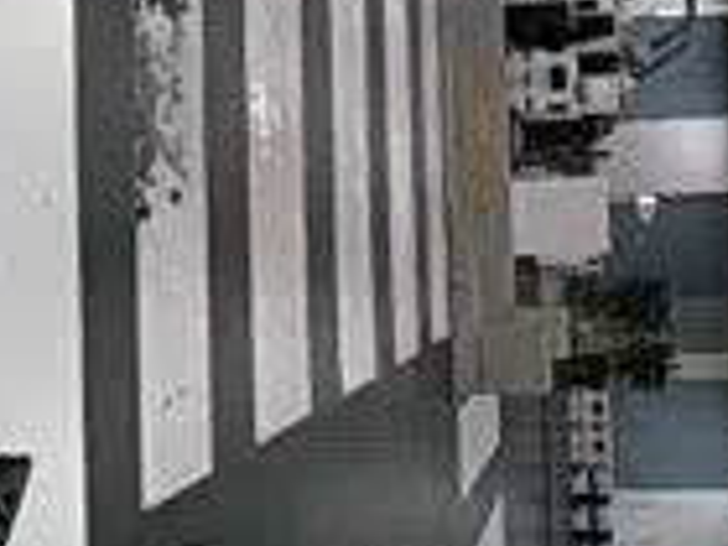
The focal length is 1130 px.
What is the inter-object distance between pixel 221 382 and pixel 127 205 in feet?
2.250

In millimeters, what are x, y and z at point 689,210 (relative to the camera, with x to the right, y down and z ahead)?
(4032, -781, 13785)

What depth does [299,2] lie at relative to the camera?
365.9 cm

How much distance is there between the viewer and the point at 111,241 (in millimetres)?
2349

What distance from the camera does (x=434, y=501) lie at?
19.263 ft

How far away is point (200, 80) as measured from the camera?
111.40 inches

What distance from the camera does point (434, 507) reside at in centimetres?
586.9

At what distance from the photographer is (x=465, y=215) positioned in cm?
709.7

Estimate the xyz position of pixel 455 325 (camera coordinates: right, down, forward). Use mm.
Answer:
(542, 295, 6687)

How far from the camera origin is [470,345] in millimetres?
6761

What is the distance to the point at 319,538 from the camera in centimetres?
378.8

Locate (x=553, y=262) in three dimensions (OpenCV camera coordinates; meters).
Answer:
(1.522, -0.094, 8.993)

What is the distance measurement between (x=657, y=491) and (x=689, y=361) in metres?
1.638

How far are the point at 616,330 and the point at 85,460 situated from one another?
1239.2 centimetres

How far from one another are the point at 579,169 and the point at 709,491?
5.675m

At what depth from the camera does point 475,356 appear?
6.761m

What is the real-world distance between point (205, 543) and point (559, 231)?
6.354 metres
